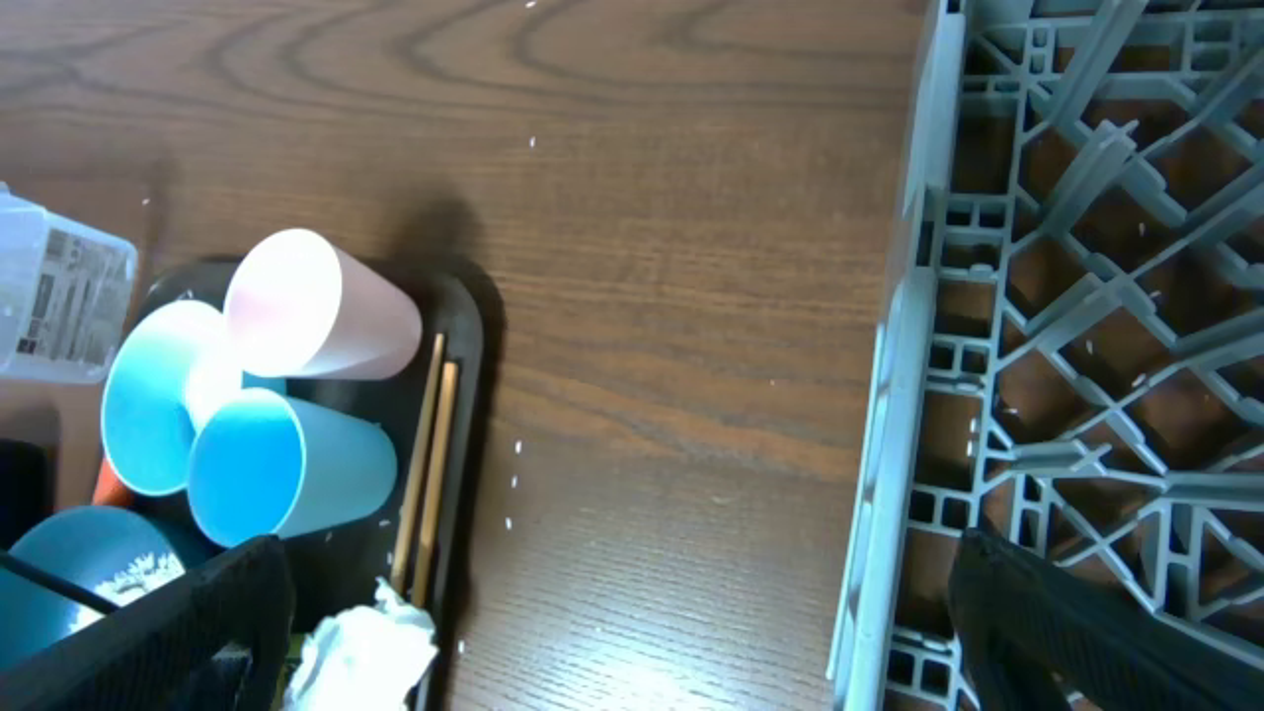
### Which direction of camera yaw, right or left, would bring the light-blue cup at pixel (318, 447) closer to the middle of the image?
left

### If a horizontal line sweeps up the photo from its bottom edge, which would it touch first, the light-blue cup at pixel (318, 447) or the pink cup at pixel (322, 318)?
the light-blue cup

